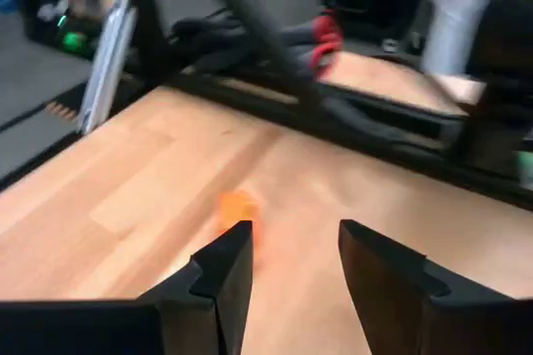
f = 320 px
The lateral shift required before the jaws line up with the blurred orange block at pixel (238, 210) is 3 centimetres left.
